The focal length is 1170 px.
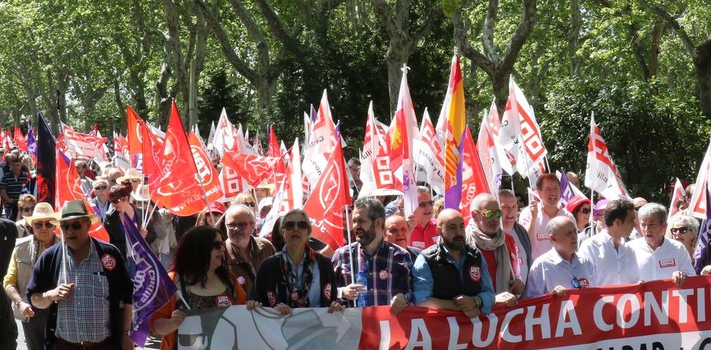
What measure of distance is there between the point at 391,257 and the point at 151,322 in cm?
151

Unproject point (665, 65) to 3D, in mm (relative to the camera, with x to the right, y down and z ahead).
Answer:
(9834, -3477, 37189)

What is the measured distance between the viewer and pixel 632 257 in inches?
304

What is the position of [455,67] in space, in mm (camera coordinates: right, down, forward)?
(924, -993, 10816)

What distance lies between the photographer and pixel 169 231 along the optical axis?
11.9 m

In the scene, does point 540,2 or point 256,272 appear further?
point 540,2

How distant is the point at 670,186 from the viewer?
18433 mm

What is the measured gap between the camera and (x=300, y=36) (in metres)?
30.8

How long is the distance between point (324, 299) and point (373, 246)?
0.52 metres

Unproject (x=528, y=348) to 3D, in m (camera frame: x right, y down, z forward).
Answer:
(1.04, 1.04, 7.02)

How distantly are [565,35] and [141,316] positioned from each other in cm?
3107

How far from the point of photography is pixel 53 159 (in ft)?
35.3

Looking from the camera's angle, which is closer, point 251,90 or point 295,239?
point 295,239

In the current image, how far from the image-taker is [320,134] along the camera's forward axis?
37.0 ft

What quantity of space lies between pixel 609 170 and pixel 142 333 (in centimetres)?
670

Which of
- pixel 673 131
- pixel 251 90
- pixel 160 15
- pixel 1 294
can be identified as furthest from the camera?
pixel 251 90

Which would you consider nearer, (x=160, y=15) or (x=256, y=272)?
(x=256, y=272)

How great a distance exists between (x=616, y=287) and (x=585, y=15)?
30483 mm

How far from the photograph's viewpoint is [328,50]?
2899 centimetres

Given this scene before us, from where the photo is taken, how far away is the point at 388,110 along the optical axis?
89.8 feet

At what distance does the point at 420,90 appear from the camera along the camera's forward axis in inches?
1125

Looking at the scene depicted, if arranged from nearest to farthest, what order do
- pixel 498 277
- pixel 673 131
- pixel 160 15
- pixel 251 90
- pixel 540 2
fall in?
pixel 498 277, pixel 673 131, pixel 540 2, pixel 160 15, pixel 251 90

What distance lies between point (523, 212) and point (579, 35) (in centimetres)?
2897
